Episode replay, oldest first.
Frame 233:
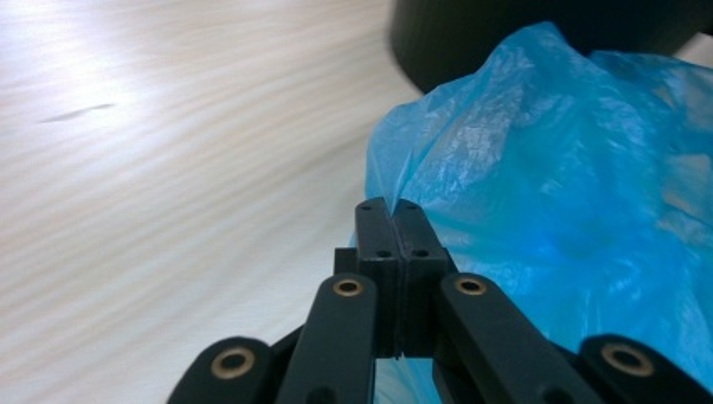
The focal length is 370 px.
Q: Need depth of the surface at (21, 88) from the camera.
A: 207 millimeters.
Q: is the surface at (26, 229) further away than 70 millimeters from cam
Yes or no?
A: Yes.
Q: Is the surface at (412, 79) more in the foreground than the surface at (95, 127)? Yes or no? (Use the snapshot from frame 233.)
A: No.
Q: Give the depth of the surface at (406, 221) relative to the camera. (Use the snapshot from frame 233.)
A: 104 millimeters.
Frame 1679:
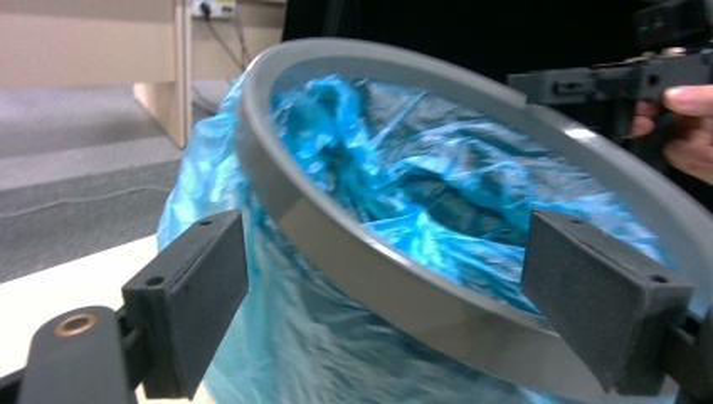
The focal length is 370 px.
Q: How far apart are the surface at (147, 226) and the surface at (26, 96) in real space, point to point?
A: 1067 millimeters.
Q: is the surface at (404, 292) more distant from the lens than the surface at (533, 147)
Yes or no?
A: No.
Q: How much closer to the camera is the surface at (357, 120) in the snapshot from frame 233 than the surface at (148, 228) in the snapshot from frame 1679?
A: 1004 millimeters.
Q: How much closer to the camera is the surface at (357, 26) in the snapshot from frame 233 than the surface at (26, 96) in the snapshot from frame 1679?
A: 1363 millimeters.
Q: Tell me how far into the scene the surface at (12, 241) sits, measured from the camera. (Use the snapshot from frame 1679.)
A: 1074 millimeters.
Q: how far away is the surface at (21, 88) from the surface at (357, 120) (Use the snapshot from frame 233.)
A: 196 millimeters.
